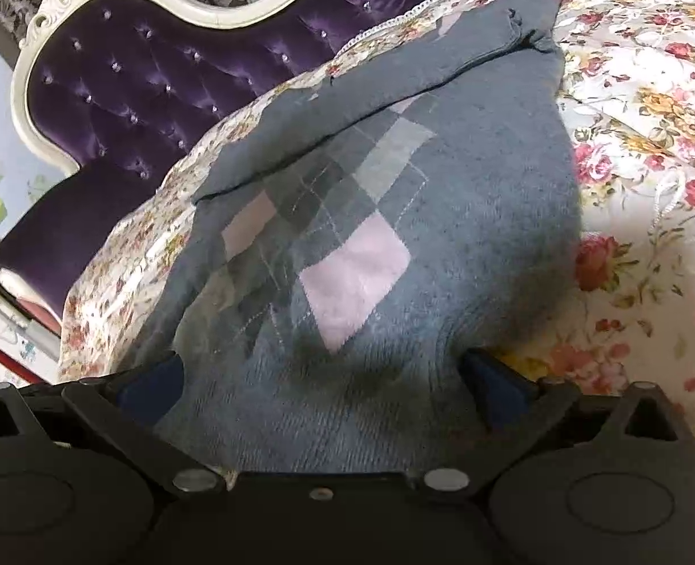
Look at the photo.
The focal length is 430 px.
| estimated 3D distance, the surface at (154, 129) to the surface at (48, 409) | 0.853 meters |
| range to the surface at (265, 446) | 0.164 meters |
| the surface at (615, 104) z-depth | 0.182 meters |
